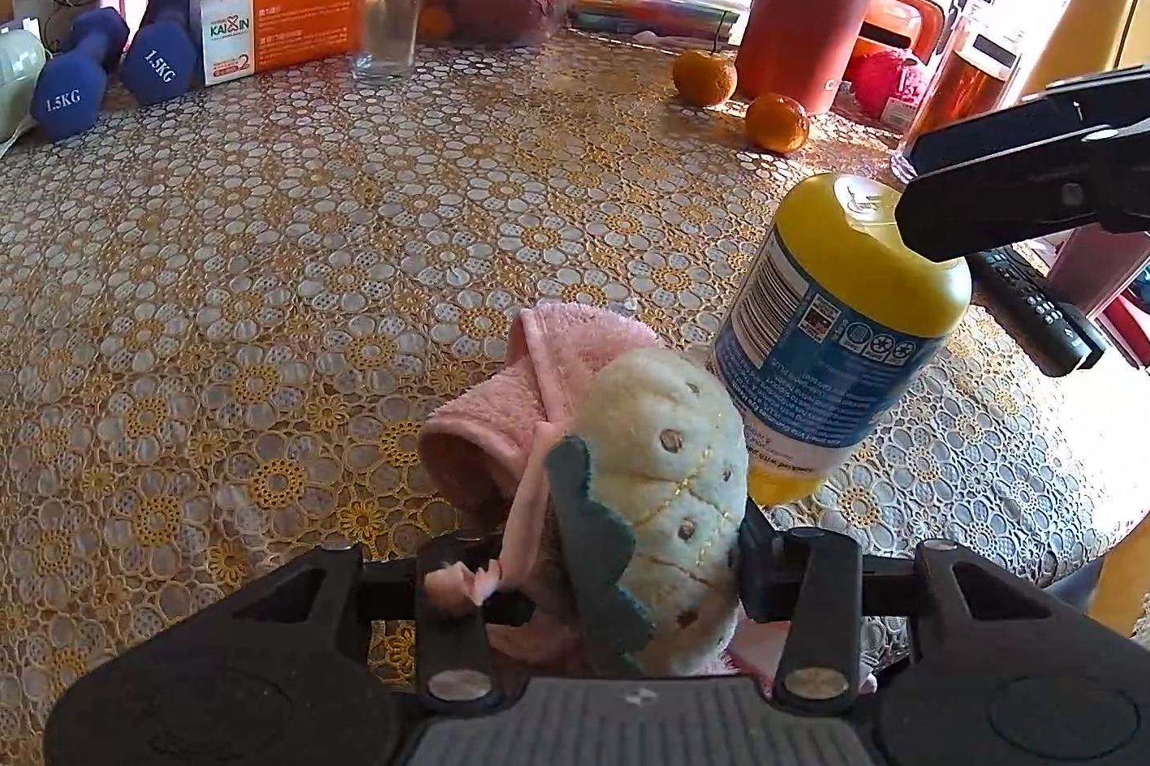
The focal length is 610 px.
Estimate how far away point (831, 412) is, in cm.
16.4
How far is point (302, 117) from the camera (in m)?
0.326
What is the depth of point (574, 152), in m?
0.360
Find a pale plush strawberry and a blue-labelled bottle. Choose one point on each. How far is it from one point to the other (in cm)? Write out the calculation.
Pale plush strawberry: at (669, 460), depth ≈ 10.9 cm
Blue-labelled bottle: at (841, 338), depth ≈ 14.9 cm
Difference in the image plane ≈ 5.1 cm
Depth difference = 14.9 - 10.9 = 4.0 cm
Distance = sqrt(difference in the image plane^2 + depth difference^2) = sqrt(5.1^2 + 4.0^2) = 6.5 cm
